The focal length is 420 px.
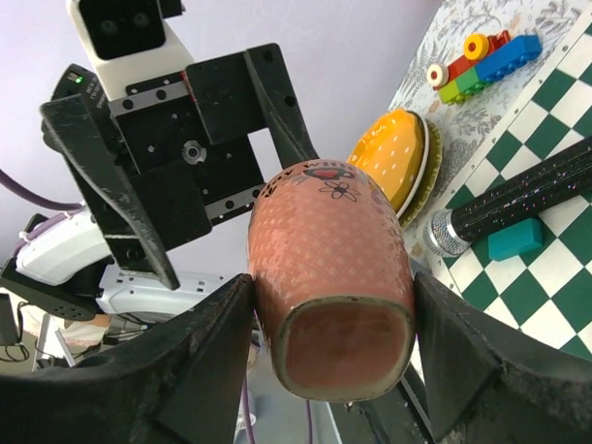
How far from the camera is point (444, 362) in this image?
0.095m

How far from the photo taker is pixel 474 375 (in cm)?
7.4

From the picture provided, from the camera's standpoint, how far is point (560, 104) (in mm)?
378

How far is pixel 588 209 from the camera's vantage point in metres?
0.316

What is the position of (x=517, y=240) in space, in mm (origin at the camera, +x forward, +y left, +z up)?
(358, -199, -17)

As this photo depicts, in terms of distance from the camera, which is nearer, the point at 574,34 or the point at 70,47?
the point at 574,34

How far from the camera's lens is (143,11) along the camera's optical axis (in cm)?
25.0

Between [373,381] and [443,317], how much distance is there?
0.151 ft

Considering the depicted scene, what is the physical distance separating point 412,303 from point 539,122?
0.362m

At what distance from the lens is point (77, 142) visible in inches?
9.03

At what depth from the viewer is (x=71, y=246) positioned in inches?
18.24

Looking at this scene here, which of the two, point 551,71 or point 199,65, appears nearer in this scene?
point 199,65

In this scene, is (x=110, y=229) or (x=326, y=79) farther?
(x=326, y=79)

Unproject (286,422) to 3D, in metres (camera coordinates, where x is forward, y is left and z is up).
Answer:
(0.686, 0.015, -0.329)

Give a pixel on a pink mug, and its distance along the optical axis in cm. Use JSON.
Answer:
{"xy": [327, 271], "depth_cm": 12.3}

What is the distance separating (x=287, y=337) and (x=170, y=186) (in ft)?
0.544

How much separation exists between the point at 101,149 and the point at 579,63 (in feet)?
1.355

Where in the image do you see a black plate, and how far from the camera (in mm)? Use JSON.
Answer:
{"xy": [202, 137], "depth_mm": 283}

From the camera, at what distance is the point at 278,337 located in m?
0.124
